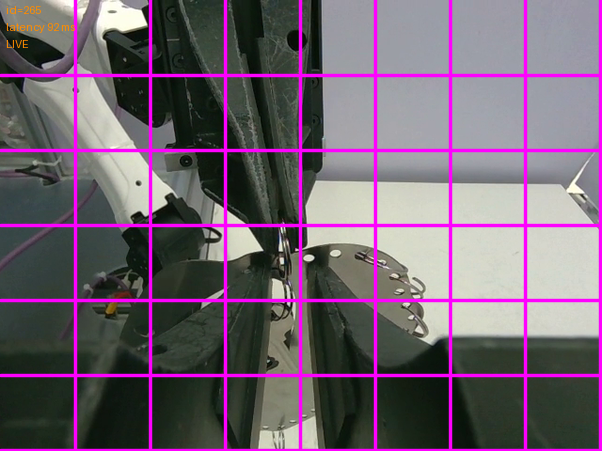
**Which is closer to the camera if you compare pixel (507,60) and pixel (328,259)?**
pixel (328,259)

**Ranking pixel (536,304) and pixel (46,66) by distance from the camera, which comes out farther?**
pixel (536,304)

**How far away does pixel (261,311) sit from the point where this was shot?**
12.6 cm

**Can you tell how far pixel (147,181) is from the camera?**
47.0 cm

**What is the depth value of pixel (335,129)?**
74.6 cm

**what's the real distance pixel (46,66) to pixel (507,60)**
66.9 cm

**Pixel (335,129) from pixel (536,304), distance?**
43.6 cm

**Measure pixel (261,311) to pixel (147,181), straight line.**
39.0 cm

